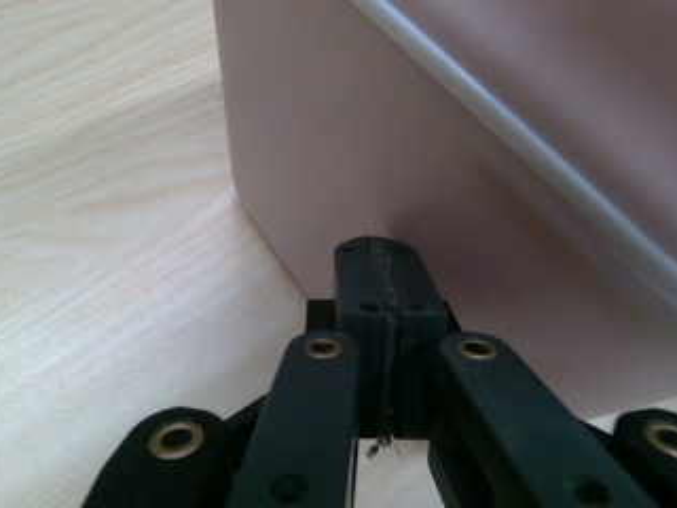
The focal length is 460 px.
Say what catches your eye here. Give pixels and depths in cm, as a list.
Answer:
- pink wall (362, 136): 9.3 cm

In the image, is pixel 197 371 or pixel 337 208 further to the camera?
pixel 197 371

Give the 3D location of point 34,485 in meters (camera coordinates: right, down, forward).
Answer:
(-0.095, 0.072, 0.141)

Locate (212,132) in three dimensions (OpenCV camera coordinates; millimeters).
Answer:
(-61, -59, 222)

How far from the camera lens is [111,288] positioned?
176 millimetres

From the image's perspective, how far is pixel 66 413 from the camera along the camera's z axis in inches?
6.00

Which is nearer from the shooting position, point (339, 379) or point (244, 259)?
point (339, 379)

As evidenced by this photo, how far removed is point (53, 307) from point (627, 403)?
18.0 cm

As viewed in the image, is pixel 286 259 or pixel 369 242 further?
pixel 286 259

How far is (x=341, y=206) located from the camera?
0.403ft

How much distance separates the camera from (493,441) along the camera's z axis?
0.182 ft

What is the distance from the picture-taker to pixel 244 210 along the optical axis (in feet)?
0.664

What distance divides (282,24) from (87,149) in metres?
0.151

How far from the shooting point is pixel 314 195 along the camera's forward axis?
5.42 inches

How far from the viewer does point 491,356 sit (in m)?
0.072

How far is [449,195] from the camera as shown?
82mm

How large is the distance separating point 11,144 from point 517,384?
0.757 feet

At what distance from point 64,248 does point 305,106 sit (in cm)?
13.1
